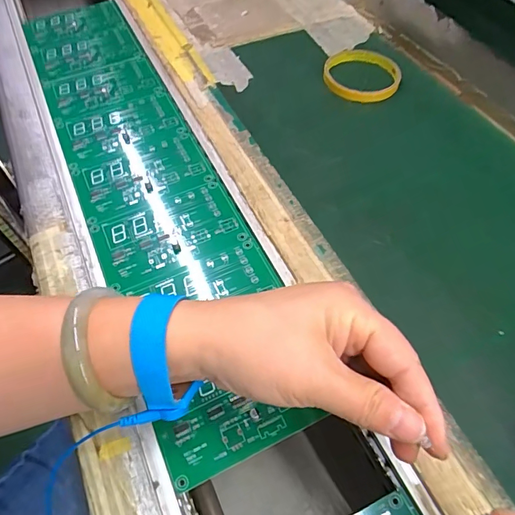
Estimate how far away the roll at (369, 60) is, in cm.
45.8
